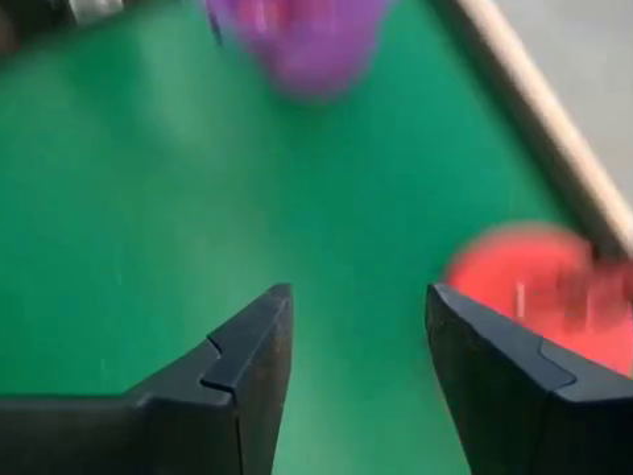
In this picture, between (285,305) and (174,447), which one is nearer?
(174,447)

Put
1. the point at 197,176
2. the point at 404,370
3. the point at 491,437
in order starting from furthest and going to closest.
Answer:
the point at 197,176, the point at 404,370, the point at 491,437

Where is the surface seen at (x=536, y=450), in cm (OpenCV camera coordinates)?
(3.2, 3.1, 6.0)

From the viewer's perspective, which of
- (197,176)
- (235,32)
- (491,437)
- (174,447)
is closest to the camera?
(174,447)

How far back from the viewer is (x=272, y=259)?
1.220 feet

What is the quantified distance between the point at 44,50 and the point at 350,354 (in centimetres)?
43.3

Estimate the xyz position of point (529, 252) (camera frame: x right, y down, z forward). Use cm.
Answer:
(16.6, 1.2, 32.8)

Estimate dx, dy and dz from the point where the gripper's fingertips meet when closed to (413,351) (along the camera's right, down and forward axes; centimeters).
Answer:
(6.4, 7.3, 23.3)

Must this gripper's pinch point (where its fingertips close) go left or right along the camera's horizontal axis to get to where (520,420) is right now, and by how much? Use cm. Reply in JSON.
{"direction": "right", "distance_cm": 1.7}

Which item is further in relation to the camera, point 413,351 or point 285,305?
point 413,351

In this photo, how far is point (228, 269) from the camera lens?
0.37 meters

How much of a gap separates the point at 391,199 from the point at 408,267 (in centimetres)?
6.1

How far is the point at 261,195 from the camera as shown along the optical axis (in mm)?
387

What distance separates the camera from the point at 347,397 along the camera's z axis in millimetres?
338

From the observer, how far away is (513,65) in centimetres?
38.7

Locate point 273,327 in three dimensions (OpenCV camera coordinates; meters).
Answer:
(-0.008, 0.017, 0.082)

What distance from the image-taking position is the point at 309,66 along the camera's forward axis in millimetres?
318

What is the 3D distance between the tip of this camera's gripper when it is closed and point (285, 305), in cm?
2.7

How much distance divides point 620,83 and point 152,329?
48.2 centimetres

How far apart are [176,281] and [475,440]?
1.086ft

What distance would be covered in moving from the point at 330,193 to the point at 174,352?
0.19 m

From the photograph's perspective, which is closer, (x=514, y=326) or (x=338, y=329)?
(x=514, y=326)

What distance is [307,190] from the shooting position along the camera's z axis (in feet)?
1.26

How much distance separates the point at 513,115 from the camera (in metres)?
0.37

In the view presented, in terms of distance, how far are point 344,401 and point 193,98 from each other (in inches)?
12.21

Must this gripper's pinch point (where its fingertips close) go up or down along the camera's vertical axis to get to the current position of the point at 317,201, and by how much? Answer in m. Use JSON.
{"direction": "up", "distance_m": 0.050}

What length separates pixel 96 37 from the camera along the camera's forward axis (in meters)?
0.45
